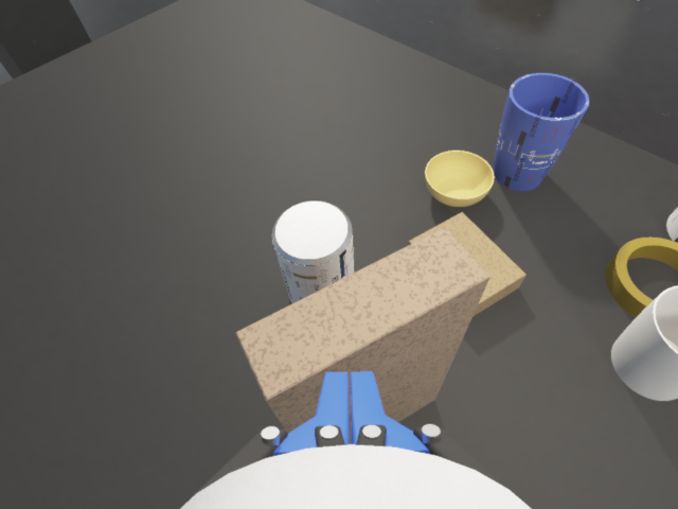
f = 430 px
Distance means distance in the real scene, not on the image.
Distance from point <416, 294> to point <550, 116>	16.4 in
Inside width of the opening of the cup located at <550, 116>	3.0 in
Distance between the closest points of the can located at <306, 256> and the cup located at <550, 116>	8.9 in
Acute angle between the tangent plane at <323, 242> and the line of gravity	90°
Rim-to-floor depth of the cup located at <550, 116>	4.5 in
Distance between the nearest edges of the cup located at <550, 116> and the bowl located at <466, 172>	0.6 in
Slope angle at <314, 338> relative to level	0°
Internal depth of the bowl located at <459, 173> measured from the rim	1.2 in
